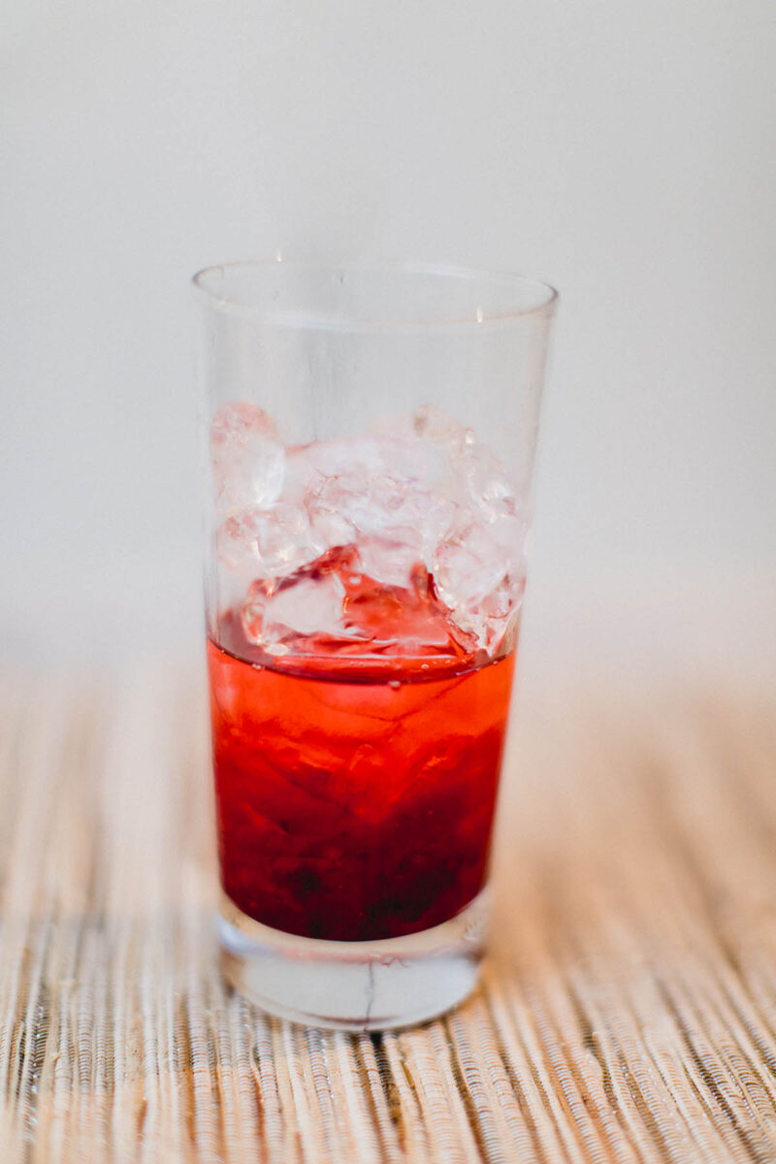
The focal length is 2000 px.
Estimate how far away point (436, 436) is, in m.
0.408
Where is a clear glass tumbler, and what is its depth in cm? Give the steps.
Pixel: (363, 622)
Opposite edges: (351, 1029), (374, 273)
Span in the image = sqrt((374 - 351)**2 + (1029 - 273)**2) = 756 px
Actual span ~ 15.4 cm
Depth = focal length * actual span / span in the image = 2000 * 15.4 / 756 = 40.7 cm
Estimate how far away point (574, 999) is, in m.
0.433
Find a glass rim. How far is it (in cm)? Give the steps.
Pixel: (379, 320)
Opposite edges: (194, 292), (558, 299)
Span in the image = sqrt((558 - 194)**2 + (299 - 292)**2) = 364 px
Actual span ~ 7.2 cm
Depth = focal length * actual span / span in the image = 2000 * 7.2 / 364 = 39.6 cm
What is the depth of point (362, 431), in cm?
42.0
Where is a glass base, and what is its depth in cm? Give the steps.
Pixel: (354, 970)
Opposite edges: (223, 970), (477, 970)
Span in the image = 477 - 223 = 254 px
Actual span ~ 5.3 cm
Depth = focal length * actual span / span in the image = 2000 * 5.3 / 254 = 41.7 cm
